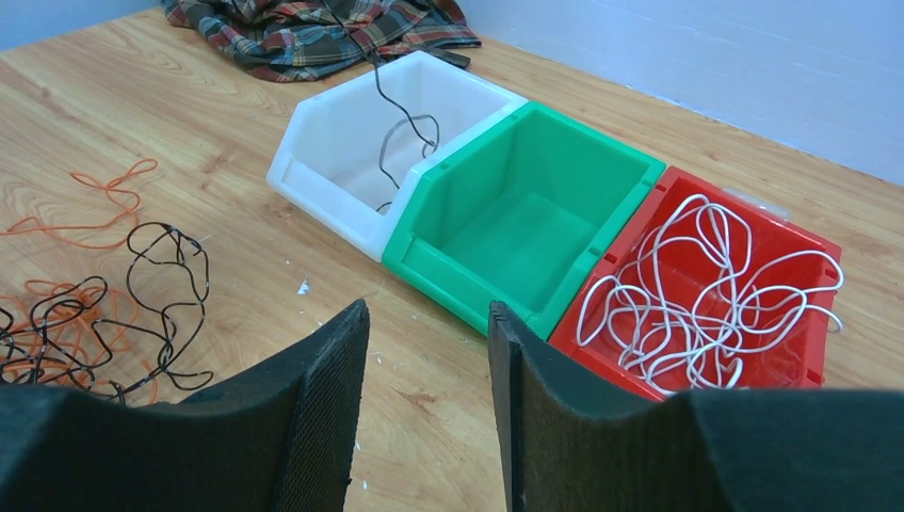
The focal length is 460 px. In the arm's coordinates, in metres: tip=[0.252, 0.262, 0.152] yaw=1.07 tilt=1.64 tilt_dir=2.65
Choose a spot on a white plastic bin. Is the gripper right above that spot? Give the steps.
White plastic bin: at (334, 189)
Where the gripper would land: (410, 470)
Gap right in the picture ≈ -0.068 m
Gap up in the picture ≈ 0.175 m
Picture right, in the arm's axes = (cos(yaw), sin(yaw)) = (cos(1.07), sin(1.07)) = (0.480, 0.877)
Picture up, in the arm's axes = (-sin(yaw), cos(yaw)) = (-0.877, 0.480)
Move = gap right * picture right + gap up * picture up = -0.068 * (0.480, 0.877) + 0.175 * (-0.877, 0.480) = (-0.186, 0.024) m
Target = tip + move = (0.252, 0.262) + (-0.186, 0.024) = (0.066, 0.286) m
Length of the move = sqrt((-0.186)^2 + 0.024^2) = 0.188 m
Lined up (within 0.02 m)? 0.188 >= 0.02, so no
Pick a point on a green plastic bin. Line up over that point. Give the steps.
Green plastic bin: at (522, 207)
Where the gripper would land: (410, 470)
Gap right in the picture ≈ 0.084 m
Gap up in the picture ≈ 0.220 m
Picture right, in the arm's axes = (cos(yaw), sin(yaw)) = (cos(1.07), sin(1.07)) = (0.480, 0.877)
Picture up, in the arm's axes = (-sin(yaw), cos(yaw)) = (-0.877, 0.480)
Move = gap right * picture right + gap up * picture up = 0.084 * (0.480, 0.877) + 0.220 * (-0.877, 0.480) = (-0.153, 0.179) m
Target = tip + move = (0.252, 0.262) + (-0.153, 0.179) = (0.099, 0.441) m
Length of the move = sqrt((-0.153)^2 + 0.179^2) = 0.235 m
Lined up to begin with (within 0.02 m)? 0.235 >= 0.02, so no
